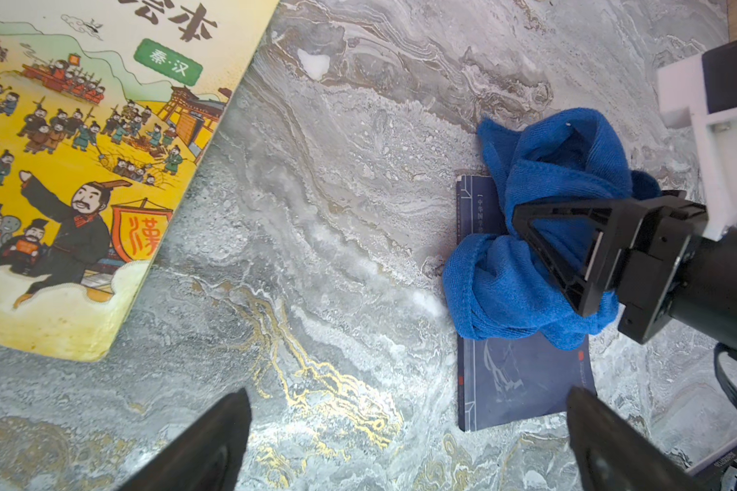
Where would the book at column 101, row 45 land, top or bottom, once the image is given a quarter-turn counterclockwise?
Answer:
Bottom.
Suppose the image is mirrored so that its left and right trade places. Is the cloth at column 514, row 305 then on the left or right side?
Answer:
Left.
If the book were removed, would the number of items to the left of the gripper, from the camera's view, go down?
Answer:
Yes.
